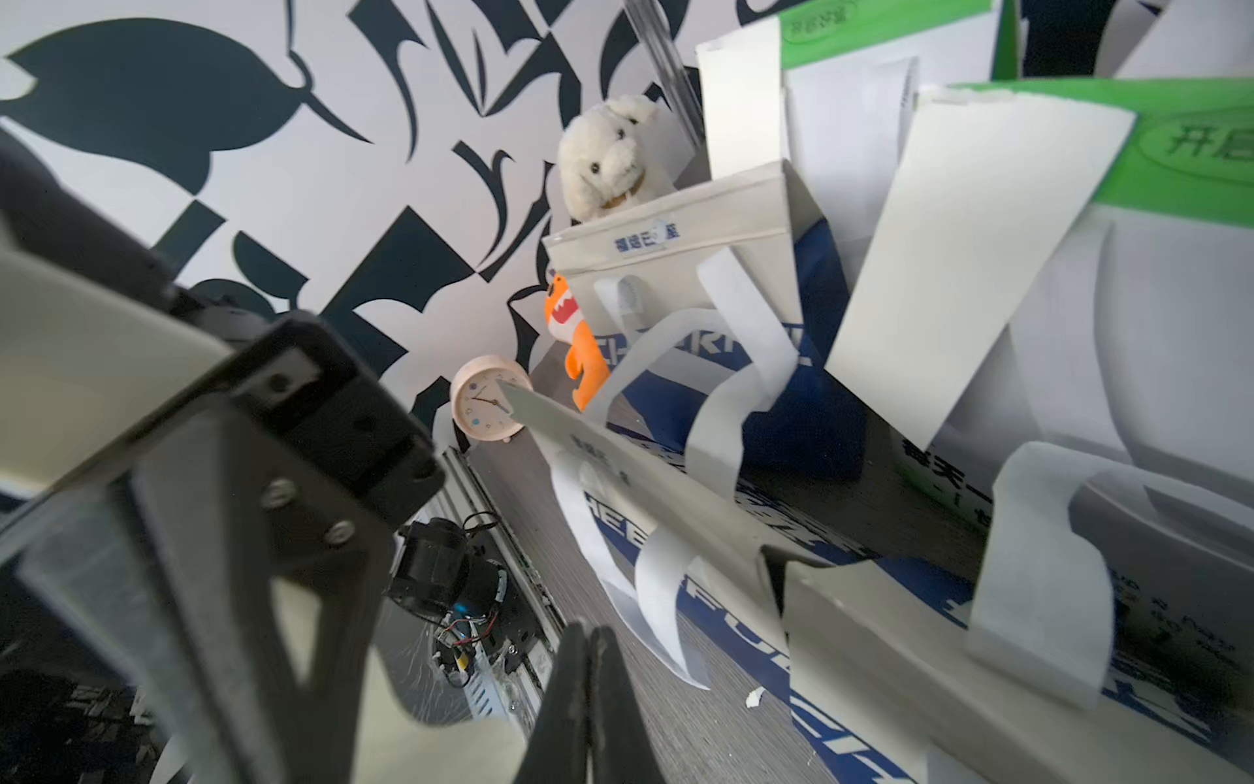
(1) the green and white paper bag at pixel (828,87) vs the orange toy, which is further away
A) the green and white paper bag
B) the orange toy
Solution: B
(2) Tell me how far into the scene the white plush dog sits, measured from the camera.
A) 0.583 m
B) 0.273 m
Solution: A
